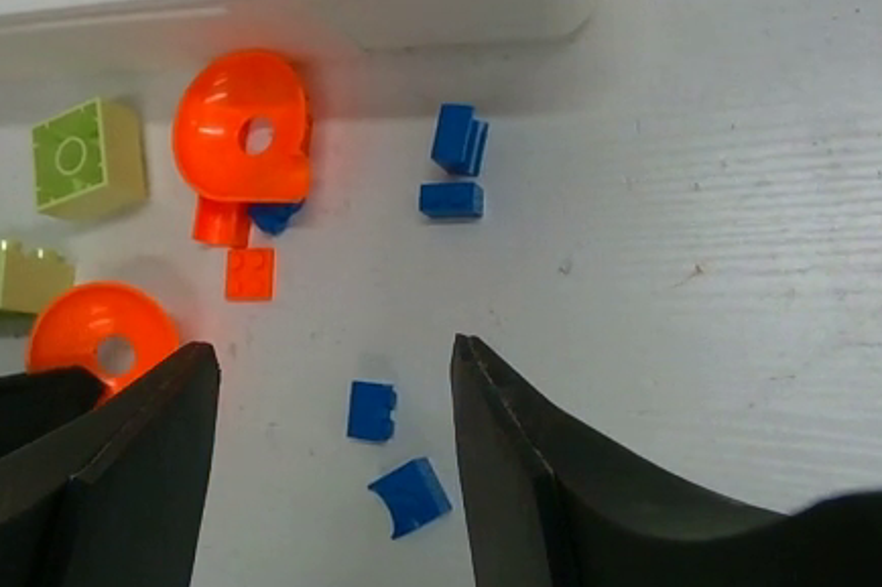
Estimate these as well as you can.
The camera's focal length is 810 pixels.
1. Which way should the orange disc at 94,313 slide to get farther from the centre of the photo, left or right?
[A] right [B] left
B
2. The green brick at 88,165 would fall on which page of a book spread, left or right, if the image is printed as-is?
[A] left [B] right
A
